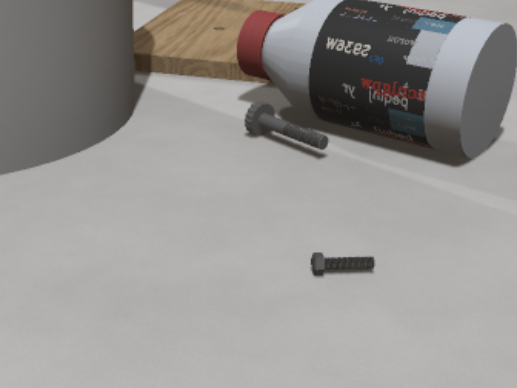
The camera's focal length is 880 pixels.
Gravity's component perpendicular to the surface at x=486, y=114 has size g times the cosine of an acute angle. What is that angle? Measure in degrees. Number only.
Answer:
90
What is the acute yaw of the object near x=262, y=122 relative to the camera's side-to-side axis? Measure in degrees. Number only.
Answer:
46
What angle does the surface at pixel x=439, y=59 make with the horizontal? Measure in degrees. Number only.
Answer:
55
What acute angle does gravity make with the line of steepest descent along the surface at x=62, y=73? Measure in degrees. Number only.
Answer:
0
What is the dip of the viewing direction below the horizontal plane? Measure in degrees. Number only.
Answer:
24
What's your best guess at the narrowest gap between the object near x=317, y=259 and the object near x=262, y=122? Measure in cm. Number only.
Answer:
8.8
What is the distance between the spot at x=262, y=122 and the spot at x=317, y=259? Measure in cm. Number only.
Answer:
11.8
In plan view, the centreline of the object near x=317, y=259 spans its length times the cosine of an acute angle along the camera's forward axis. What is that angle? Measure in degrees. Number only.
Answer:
81
